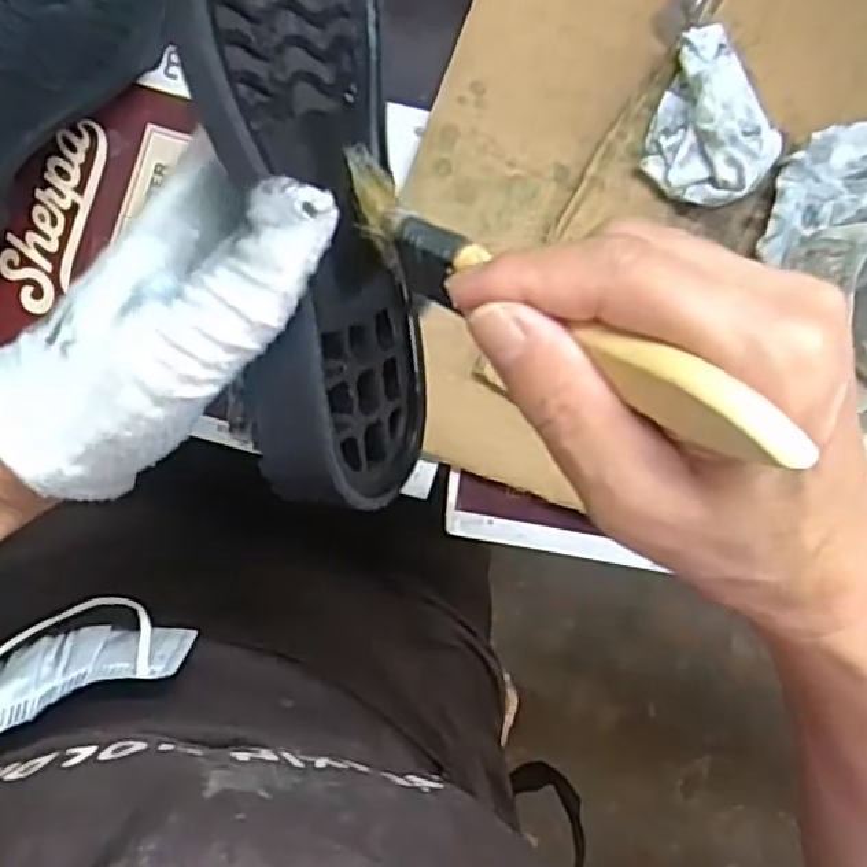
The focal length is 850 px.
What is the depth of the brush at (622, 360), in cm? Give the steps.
Edges: (353, 186), (812, 468)
Real size across the view ≈ 13.0 cm
Size in the image = √((812 − 353)² + (468 − 186)²) = 539 px
Depth = focal length × real size / size in the image = 850 × 13.0 / 539 = 20.5 cm
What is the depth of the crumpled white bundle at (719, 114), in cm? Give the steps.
Edges: (712, 23), (712, 206)
Real size across the view ≈ 8.1 cm
Size in the image = 206 − 23 = 183 px
Depth = focal length × real size / size in the image = 850 × 8.1 / 183 = 37.6 cm
